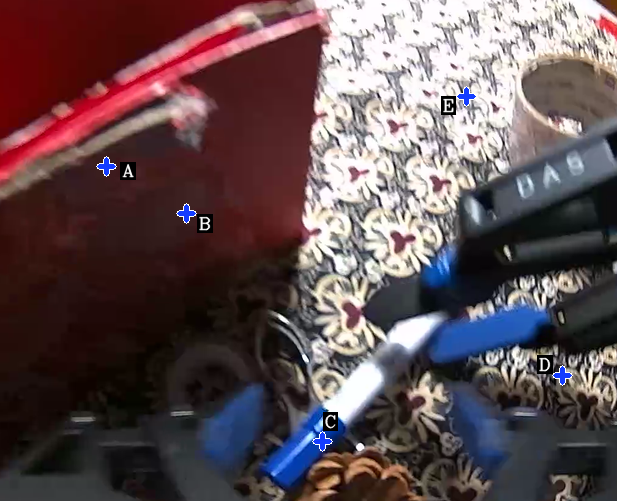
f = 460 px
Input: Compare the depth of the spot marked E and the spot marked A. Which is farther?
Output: the spot marked E
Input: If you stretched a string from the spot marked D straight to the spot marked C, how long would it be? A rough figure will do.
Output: roughly 13 centimeters
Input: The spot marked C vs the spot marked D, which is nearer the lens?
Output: the spot marked C
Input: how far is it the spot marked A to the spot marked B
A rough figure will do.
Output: roughly 4 centimeters
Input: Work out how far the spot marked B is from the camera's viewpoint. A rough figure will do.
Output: roughly 16 centimeters
